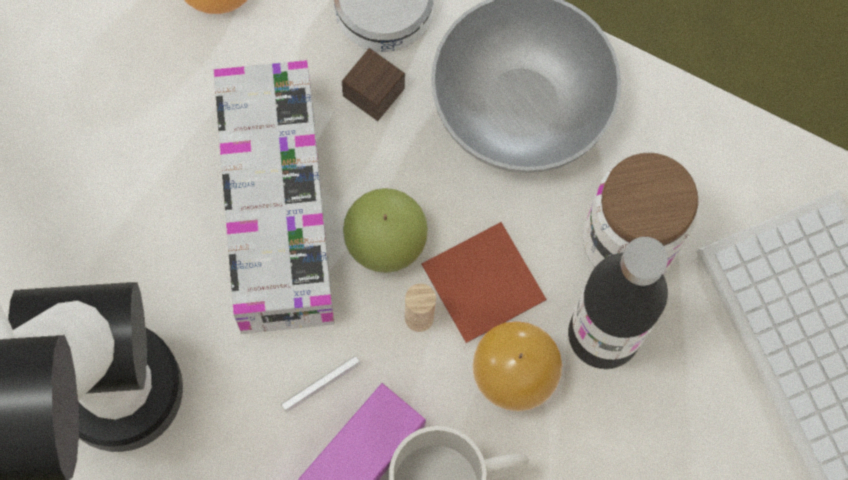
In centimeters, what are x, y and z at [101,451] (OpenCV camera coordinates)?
(-25.6, 16.8, 133.4)

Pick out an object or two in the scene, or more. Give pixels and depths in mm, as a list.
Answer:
- tile (483, 282): 1375 mm
- bottle (620, 305): 1204 mm

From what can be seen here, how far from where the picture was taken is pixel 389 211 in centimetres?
132.8

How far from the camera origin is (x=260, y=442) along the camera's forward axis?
1.339 meters

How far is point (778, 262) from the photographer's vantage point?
1.370m

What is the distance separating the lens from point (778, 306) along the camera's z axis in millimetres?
1360

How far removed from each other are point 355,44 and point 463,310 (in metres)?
0.251

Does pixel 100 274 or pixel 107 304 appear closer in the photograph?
pixel 107 304

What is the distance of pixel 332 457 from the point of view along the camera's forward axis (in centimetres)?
130.6

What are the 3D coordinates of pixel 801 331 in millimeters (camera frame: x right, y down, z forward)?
(305, 74, 1358)

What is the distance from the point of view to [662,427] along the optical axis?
1.348m

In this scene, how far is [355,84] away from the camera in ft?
4.541

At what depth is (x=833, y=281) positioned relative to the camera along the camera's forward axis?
53.80 inches

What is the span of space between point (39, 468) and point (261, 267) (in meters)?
0.475

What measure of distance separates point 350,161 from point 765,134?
351 mm

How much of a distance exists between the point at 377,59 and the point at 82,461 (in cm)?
40.4

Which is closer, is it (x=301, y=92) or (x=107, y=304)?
(x=107, y=304)

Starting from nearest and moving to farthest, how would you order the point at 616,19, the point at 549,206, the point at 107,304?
the point at 107,304 → the point at 549,206 → the point at 616,19
